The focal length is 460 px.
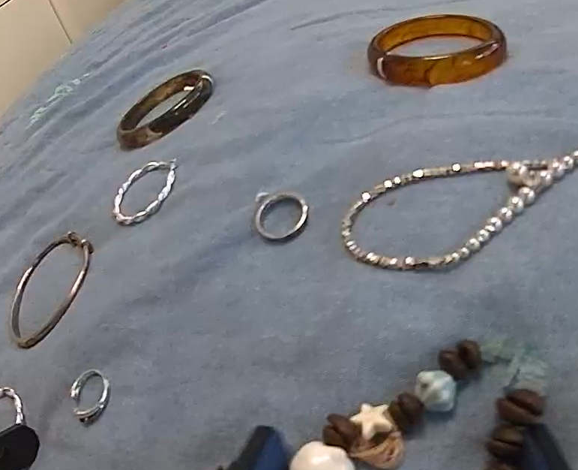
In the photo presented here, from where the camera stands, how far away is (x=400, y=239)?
0.485ft

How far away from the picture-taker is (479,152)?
0.16m

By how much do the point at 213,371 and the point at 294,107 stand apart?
0.471 ft

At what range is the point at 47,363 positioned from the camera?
19.0 centimetres

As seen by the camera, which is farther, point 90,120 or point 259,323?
point 90,120

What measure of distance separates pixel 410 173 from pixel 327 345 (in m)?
0.07

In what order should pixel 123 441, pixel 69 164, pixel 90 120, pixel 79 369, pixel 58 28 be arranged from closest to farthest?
pixel 123 441
pixel 79 369
pixel 69 164
pixel 90 120
pixel 58 28

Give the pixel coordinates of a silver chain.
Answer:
(523,197)

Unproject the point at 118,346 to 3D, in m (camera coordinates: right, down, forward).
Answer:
(-0.071, 0.041, 0.175)

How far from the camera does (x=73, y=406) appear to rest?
0.547ft

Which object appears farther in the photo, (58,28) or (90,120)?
(58,28)

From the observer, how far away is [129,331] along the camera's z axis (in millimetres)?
177

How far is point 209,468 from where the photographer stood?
0.12 meters

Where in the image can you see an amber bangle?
[437, 51]

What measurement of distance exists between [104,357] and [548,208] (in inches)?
6.93

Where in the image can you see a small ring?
[281, 215]

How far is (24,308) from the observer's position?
0.744ft

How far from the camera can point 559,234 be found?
12.5cm

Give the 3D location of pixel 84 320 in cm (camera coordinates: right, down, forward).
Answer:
(-9.5, 3.4, 19.4)

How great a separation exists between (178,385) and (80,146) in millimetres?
259
